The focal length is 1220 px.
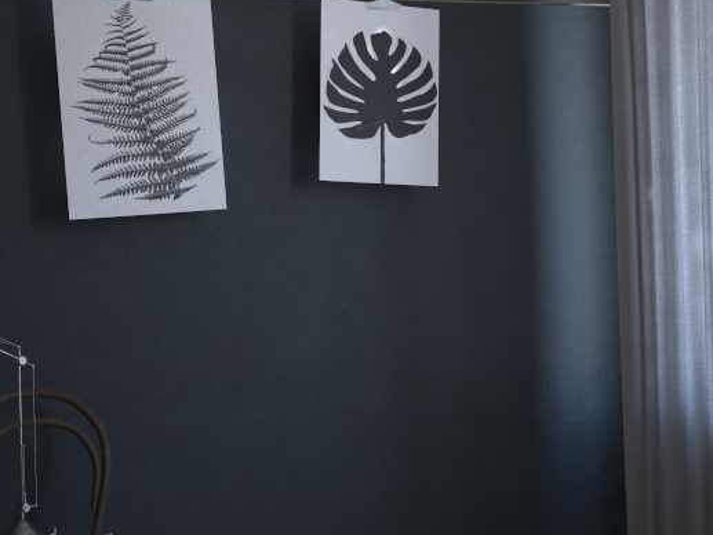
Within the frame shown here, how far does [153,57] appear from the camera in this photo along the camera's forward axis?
11.9 feet

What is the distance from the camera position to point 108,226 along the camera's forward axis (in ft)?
11.9

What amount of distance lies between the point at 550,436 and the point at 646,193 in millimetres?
876

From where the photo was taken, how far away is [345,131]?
381cm

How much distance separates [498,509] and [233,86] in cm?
163

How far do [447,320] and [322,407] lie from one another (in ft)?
1.70

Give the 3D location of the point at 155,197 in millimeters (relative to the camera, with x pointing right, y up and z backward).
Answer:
(-590, 203, -3596)

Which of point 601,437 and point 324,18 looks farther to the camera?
point 601,437

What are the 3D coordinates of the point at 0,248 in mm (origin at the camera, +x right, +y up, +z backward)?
(-1021, 53, -3521)

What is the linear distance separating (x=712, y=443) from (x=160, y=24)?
6.71 feet

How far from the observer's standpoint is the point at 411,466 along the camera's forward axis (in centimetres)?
395

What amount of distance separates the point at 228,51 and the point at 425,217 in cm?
83

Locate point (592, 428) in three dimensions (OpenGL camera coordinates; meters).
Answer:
(0.81, -0.55, -4.20)

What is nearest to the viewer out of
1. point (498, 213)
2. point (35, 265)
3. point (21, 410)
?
point (21, 410)

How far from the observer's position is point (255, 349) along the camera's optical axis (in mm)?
3780

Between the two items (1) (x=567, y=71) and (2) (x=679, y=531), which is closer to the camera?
(2) (x=679, y=531)

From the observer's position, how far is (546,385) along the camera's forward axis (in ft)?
13.6

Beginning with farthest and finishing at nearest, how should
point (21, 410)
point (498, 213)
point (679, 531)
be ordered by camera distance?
point (498, 213) > point (679, 531) > point (21, 410)

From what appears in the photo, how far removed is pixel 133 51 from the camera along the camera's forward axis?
3.60 metres

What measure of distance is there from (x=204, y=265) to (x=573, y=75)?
58.0 inches

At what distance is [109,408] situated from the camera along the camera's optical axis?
3604mm

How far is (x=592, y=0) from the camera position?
14.1 feet

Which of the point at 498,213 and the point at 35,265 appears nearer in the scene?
the point at 35,265
